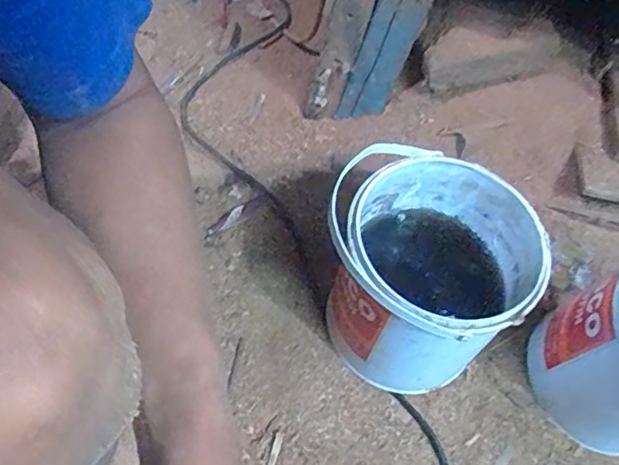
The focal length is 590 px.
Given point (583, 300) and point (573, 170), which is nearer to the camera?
point (583, 300)

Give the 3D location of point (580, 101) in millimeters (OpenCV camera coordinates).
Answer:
(362, -175, 792)

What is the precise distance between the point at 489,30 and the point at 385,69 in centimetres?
13.5

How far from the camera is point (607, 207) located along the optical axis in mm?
748

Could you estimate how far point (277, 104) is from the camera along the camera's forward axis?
0.842m

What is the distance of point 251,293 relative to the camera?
0.700 m

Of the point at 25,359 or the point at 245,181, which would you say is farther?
the point at 245,181

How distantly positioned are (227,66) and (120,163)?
60.1 centimetres

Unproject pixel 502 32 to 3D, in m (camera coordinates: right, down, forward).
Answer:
(0.239, -0.249, 0.736)

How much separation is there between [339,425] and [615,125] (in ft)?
1.761

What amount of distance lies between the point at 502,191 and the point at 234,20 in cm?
58.0

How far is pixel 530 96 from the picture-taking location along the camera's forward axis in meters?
0.756

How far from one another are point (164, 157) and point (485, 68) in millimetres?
505

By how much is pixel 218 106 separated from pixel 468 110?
34.8 cm

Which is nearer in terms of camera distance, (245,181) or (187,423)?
(187,423)

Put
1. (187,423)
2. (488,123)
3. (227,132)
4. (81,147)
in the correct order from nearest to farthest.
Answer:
1. (187,423)
2. (81,147)
3. (488,123)
4. (227,132)

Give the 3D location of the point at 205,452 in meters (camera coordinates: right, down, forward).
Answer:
(-0.049, 0.103, 0.279)

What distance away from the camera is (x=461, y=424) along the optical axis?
64.6 centimetres

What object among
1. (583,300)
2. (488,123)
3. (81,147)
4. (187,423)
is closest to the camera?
(187,423)

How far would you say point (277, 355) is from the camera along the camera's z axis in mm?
658

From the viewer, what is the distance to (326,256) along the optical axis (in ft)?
2.388

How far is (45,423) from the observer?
17.7 cm

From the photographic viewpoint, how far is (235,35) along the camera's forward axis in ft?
3.114
